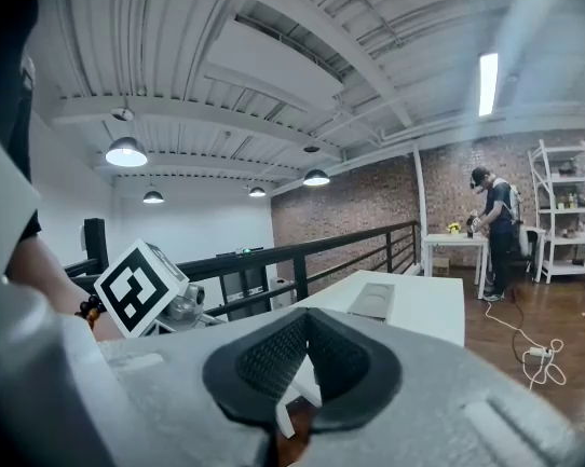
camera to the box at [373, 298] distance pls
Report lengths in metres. About 0.444 m.
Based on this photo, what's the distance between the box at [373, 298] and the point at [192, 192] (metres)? About 5.118 m.
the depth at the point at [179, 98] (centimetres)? About 149.1 cm.
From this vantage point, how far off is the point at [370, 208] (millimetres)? About 3090 mm.
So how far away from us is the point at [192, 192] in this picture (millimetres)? About 4279 mm.
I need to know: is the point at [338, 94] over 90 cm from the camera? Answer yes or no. Yes.
